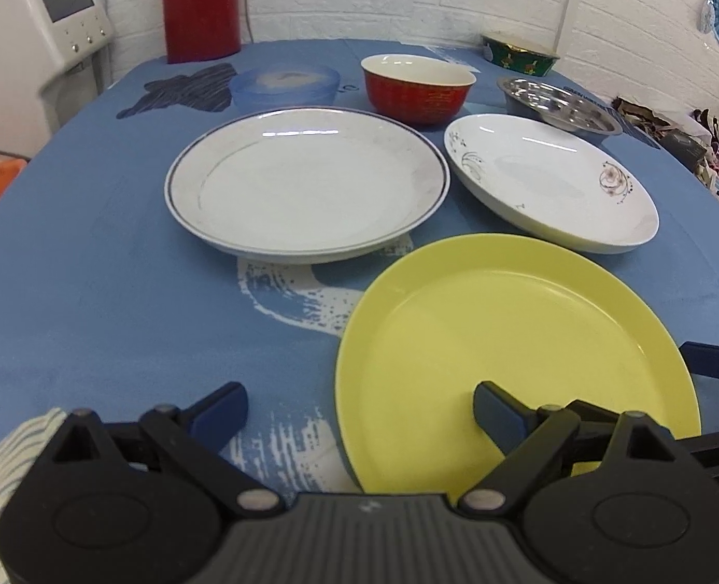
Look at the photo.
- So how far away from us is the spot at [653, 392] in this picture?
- That's 156 mm.
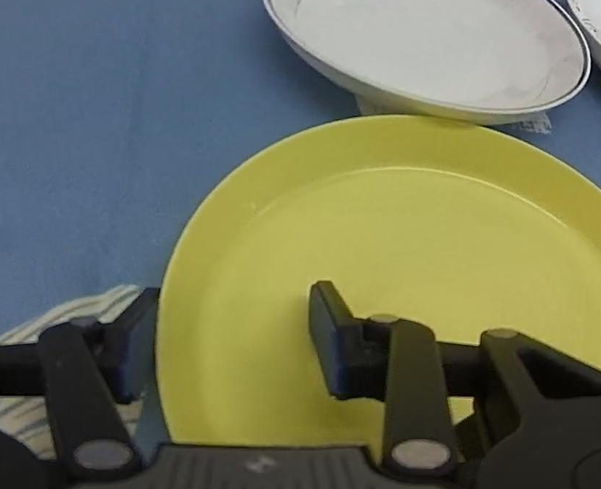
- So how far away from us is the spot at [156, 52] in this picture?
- That's 251 mm.
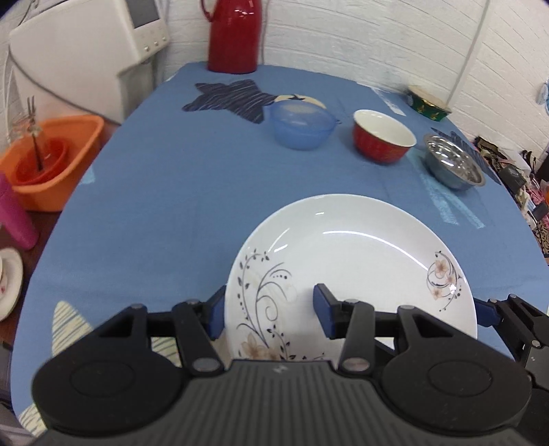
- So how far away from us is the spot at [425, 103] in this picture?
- That's 588 mm.
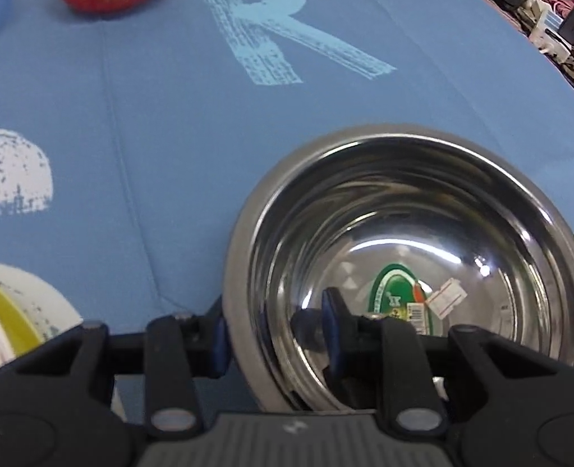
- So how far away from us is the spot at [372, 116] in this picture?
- That's 259 mm.
